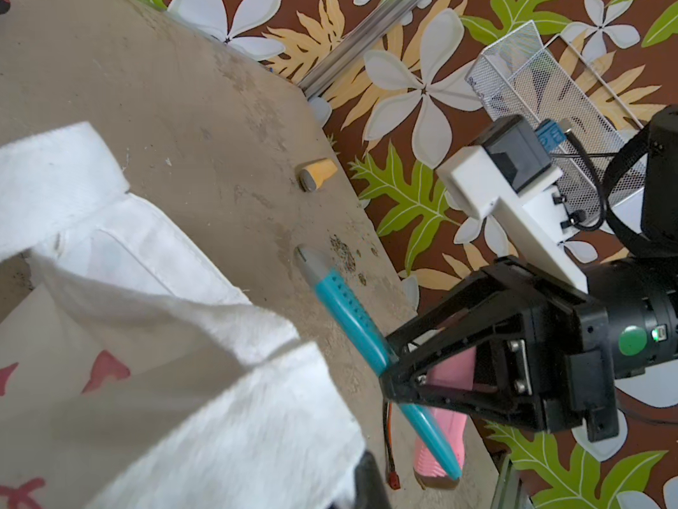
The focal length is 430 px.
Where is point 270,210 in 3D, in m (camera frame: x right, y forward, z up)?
(-0.080, 0.506, 0.050)

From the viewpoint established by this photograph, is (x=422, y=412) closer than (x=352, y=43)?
Yes

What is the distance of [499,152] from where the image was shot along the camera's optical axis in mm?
208

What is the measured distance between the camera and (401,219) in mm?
809

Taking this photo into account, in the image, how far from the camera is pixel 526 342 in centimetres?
20.6

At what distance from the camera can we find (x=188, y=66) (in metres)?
0.515

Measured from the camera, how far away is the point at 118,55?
42.1cm

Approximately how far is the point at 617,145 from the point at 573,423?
563 mm

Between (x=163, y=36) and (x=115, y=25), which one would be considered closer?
(x=115, y=25)

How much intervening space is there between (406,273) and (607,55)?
46.0 cm

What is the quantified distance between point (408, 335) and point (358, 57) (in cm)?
71.5

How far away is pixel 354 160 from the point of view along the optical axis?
2.809 ft

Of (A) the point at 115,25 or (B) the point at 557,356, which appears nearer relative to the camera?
(B) the point at 557,356

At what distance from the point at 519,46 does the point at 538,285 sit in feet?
1.759

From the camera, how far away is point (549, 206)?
0.742 feet

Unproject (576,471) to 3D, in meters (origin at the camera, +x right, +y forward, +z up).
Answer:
(0.375, 0.677, -0.318)

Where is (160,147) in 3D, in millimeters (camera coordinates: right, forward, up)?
(-167, 405, 95)

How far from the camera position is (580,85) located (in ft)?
2.114

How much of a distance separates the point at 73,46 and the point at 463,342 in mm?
400

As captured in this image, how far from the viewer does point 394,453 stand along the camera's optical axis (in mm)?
465

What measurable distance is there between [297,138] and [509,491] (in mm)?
603

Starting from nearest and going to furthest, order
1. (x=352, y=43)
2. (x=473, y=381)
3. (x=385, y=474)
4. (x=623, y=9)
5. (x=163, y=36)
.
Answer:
(x=473, y=381)
(x=385, y=474)
(x=163, y=36)
(x=623, y=9)
(x=352, y=43)

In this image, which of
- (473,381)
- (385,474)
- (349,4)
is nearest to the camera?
(473,381)
